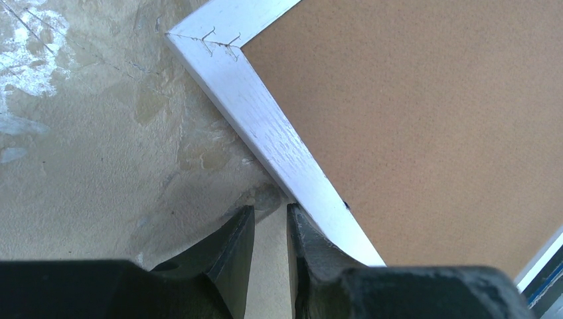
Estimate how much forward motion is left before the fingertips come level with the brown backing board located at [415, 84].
about 5.5 cm
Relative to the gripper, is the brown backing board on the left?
no
